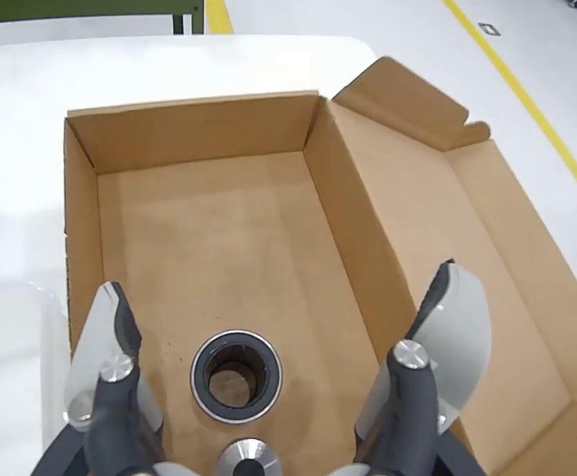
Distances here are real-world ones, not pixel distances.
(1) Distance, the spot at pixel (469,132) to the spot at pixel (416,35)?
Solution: I get 153.3 cm.
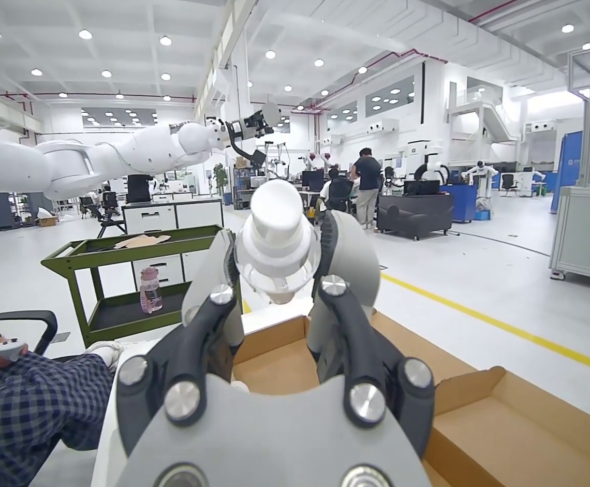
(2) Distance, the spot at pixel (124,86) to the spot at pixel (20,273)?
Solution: I get 530.4 cm.
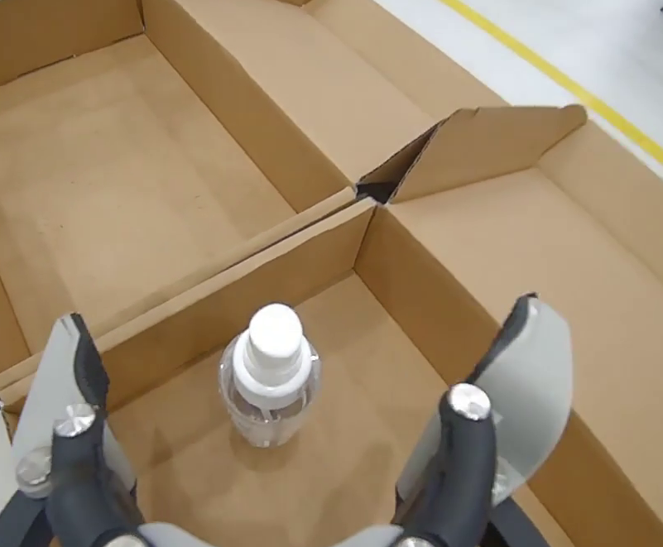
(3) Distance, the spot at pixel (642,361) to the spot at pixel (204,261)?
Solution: I get 27.2 cm.
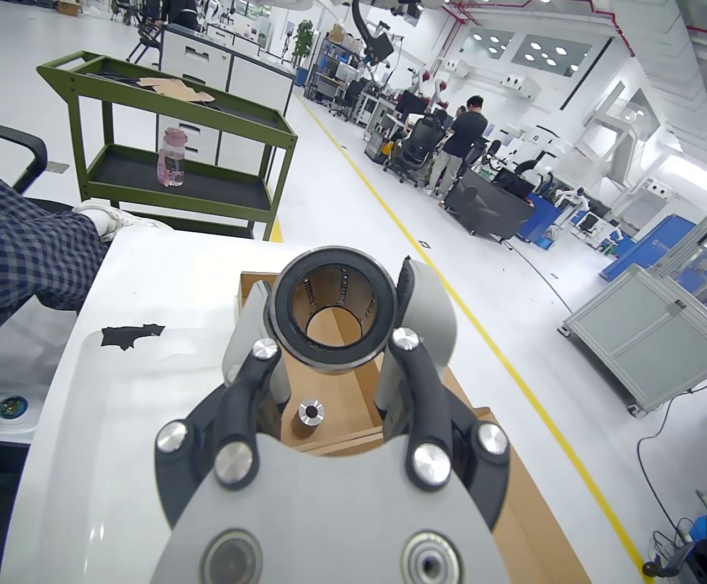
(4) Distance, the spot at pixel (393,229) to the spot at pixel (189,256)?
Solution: I get 207.5 cm.
